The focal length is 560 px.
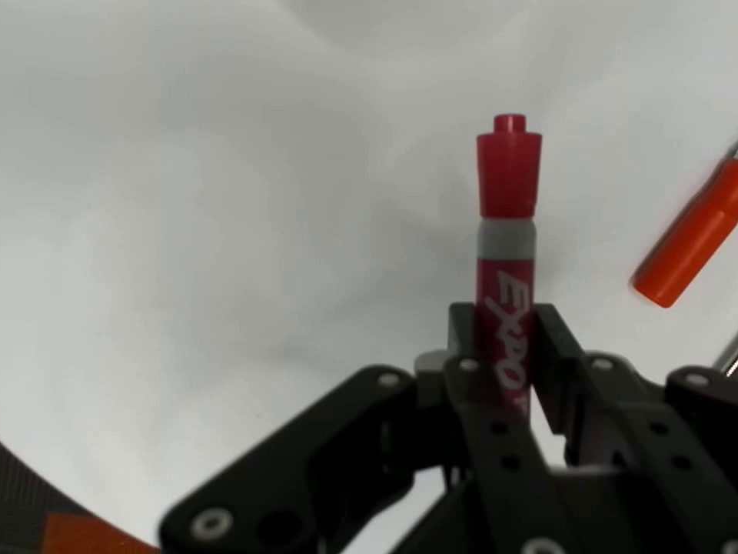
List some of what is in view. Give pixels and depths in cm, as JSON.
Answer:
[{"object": "red marker", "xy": [509, 181], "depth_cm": 15.1}]

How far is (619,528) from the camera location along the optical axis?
0.082 m

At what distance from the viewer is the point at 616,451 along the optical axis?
9.9 centimetres

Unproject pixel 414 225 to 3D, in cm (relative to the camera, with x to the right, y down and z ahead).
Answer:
(2.3, -2.6, 28.2)

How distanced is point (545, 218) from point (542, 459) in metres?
0.216

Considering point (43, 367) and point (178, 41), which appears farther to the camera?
point (43, 367)

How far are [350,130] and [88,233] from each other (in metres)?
0.132

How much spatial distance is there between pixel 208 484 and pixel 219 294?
20.1cm

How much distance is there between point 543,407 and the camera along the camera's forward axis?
14.9cm

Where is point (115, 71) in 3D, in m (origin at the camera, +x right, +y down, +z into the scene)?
(-0.109, -0.089, 0.250)

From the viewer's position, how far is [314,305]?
0.292 meters

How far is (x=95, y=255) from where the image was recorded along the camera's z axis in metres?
0.275

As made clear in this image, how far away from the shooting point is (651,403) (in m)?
0.103

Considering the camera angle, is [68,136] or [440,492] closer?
[68,136]

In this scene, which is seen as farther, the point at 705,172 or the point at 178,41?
the point at 705,172

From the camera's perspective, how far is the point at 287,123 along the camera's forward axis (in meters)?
0.261

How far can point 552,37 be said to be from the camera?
25.7 cm

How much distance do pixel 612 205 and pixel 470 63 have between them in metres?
0.104
